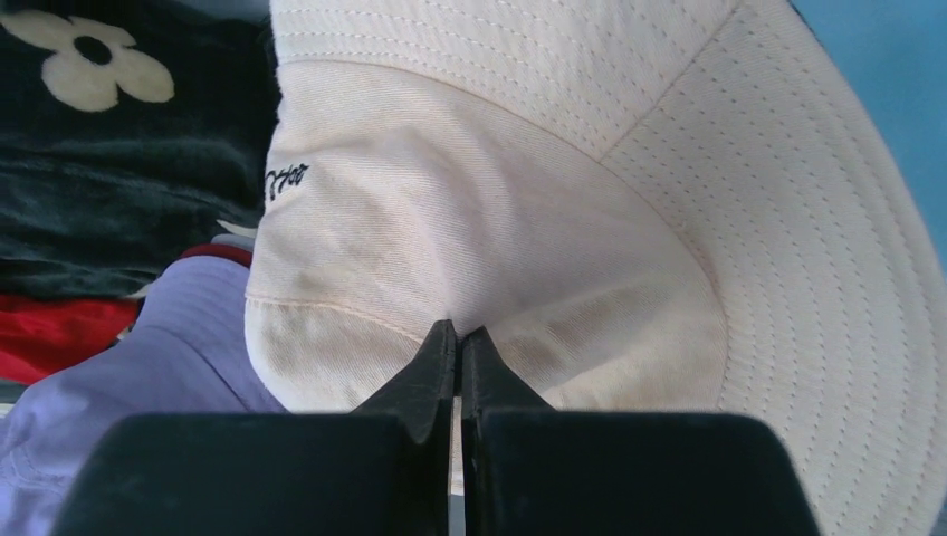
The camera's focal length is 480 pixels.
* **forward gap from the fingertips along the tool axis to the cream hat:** 3.3 cm.
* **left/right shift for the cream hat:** 4.0 cm right.
